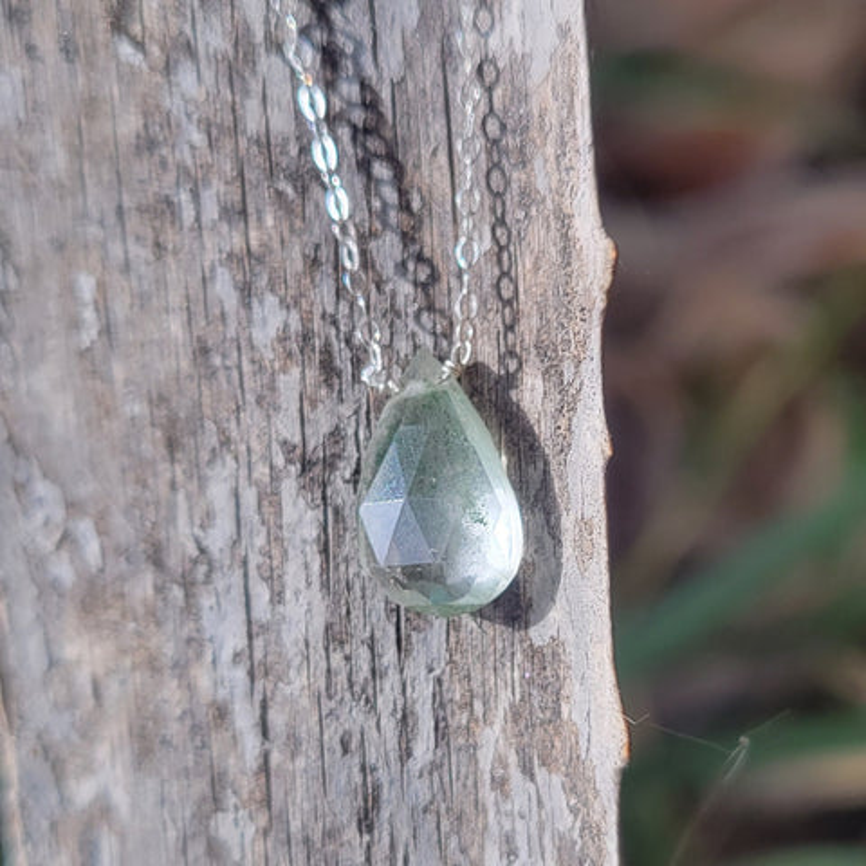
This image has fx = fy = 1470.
Where along the depth axis is the faceted gemstone pendant seen at 437,500, counting from the camera? Round it.

~0.08 meters

Where along the depth axis is pixel 423,154, counting from the camera? Round it.

~0.08 meters

Depth reading at pixel 206,731? Round it.

~0.08 meters

What distance is pixel 516,237 from the camera at? Round it.

~0.08 meters

I want to know how far pixel 78,242 is from the camera. Round it.

~0.08 meters

